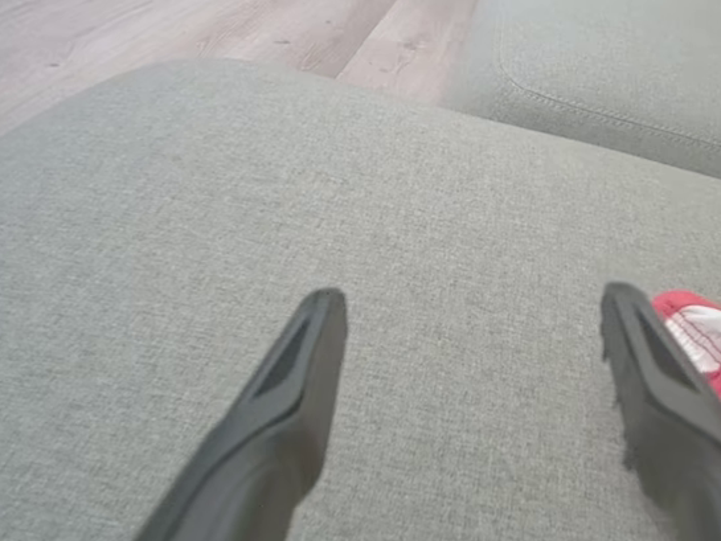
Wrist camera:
The camera depth at the spot at [517, 406] is 23 cm.
The range from the camera to the spot at [660, 52] is 64 cm.
The spot at [557, 65] sits 61 cm from the camera.
